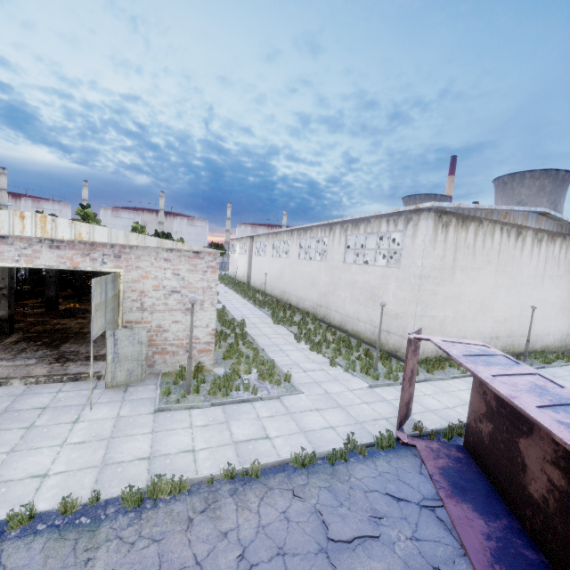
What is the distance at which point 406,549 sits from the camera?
5.09m

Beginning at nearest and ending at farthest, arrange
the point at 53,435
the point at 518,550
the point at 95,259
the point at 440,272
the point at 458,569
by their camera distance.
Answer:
the point at 458,569 → the point at 518,550 → the point at 53,435 → the point at 95,259 → the point at 440,272

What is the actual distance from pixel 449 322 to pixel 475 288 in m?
2.54

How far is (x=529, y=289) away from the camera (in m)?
17.6

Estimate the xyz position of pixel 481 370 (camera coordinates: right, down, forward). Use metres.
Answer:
(3.74, 1.64, 5.43)

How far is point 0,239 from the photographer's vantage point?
9.16 metres

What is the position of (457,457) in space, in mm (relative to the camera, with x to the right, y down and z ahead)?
(4552, 4552, 7527)

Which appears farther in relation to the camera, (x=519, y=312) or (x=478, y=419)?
(x=519, y=312)

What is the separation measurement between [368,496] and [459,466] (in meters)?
2.78

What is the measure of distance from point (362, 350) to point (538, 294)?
12.1 m

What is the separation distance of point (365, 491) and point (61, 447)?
723 cm

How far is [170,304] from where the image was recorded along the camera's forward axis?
11258mm

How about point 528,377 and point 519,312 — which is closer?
point 528,377

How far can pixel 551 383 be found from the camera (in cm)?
517

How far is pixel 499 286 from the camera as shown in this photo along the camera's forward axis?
16.5 meters

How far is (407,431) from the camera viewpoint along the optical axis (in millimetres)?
8750

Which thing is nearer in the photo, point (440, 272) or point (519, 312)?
point (440, 272)

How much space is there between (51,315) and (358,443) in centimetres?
2003

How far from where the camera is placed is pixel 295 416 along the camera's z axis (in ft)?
29.8

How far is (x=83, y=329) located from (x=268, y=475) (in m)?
14.4

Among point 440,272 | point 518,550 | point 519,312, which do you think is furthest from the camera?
point 519,312

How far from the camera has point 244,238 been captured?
4950 centimetres

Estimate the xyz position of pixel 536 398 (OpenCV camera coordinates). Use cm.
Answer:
(387, 175, 438)
